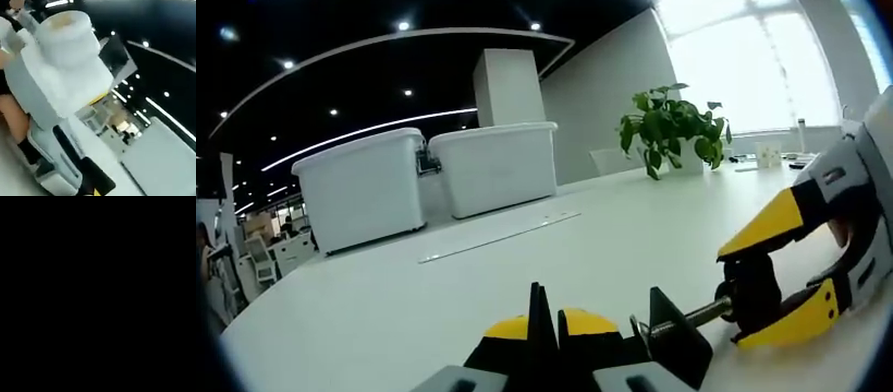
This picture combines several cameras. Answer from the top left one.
### Is it more than 200 cm from the camera to the point at (173, 108)?
Yes.

### Tell me if the point at (44, 167) is nearer to the camera than 9.9 cm.
No.

### Which one is deeper in the image, the point at (60, 103) or the point at (180, 26)?
I'd go with the point at (180, 26).

### Find the depth of the point at (124, 20).
434 cm, roughly.

### So how far away from us is the point at (104, 45) in this picture?
It's about 193 cm away.

### The point at (126, 102) is how far from the camera?
The depth is 530 cm.

